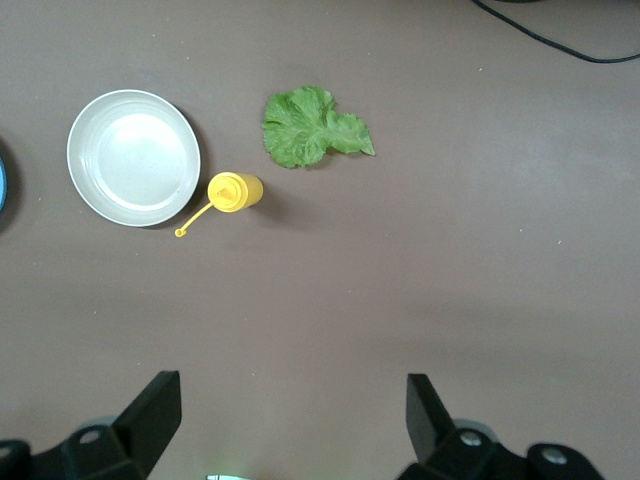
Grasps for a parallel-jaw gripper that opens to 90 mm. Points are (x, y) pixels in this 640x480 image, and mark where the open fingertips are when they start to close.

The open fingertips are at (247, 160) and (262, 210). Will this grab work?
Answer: No

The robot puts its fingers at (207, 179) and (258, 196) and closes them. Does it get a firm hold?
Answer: Yes

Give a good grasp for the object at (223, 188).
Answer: [[199, 168], [242, 228]]

